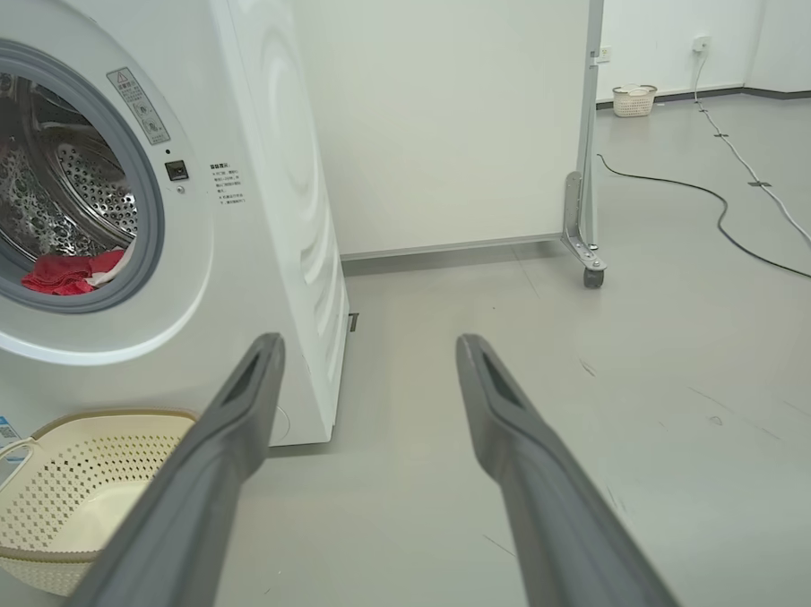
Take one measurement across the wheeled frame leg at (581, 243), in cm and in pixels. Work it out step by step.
Actual size ≈ 25.5 cm
Endpoints: (565, 183), (593, 287)
Size in the image = √((593 − 565)² + (287 − 183)²) = 108 px
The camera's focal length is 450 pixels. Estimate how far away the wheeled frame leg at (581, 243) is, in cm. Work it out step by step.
Depth = focal length × actual size ÷ size in the image = 450 × 25.5 ÷ 108 = 106.2 cm
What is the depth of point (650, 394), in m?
0.724
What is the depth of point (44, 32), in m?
0.415
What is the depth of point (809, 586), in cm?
45.3
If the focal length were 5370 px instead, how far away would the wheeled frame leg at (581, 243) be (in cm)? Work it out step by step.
Depth = focal length × actual size ÷ size in the image = 5370 × 25.5 ÷ 108 = 1267.9 cm
